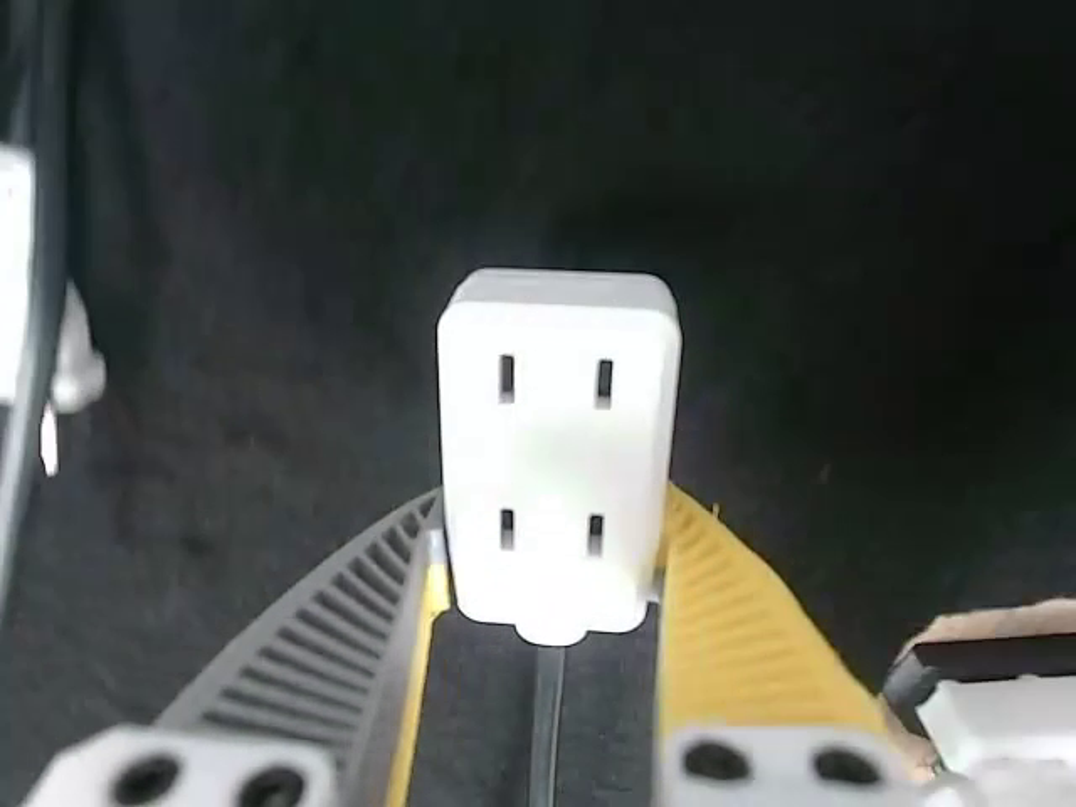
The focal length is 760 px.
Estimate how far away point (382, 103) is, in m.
0.120
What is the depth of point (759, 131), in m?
0.119
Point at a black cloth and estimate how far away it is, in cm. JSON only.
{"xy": [843, 175], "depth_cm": 12.1}
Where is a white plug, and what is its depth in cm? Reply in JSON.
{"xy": [559, 362], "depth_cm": 10.1}
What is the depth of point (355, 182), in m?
0.125
